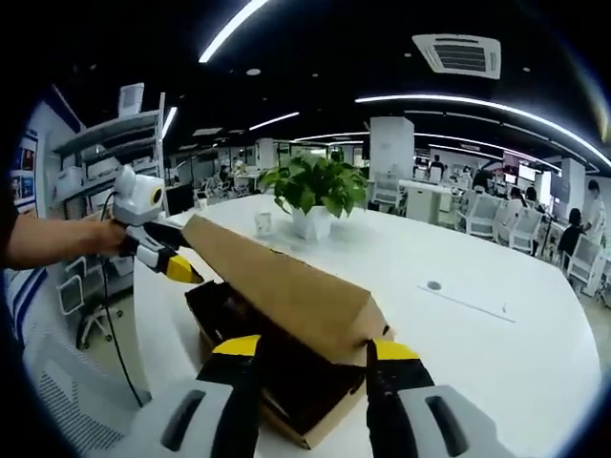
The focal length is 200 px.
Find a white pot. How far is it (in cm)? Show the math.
Location: (312, 226)
Opposite edges: (294, 225), (330, 222)
Apparent size = sqrt((330 - 294)^2 + (225 - 222)^2) = 36 px
Physical size: about 13.3 cm
Depth = focal length * physical size / apparent size = 200 * 13.3 / 36 = 73.9 cm
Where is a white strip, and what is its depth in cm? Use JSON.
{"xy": [399, 97], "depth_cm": 292.3}
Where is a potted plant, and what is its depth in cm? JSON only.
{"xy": [321, 188], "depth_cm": 62.8}
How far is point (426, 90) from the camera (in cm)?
248.7
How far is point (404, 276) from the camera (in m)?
0.49
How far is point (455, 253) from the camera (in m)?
0.60
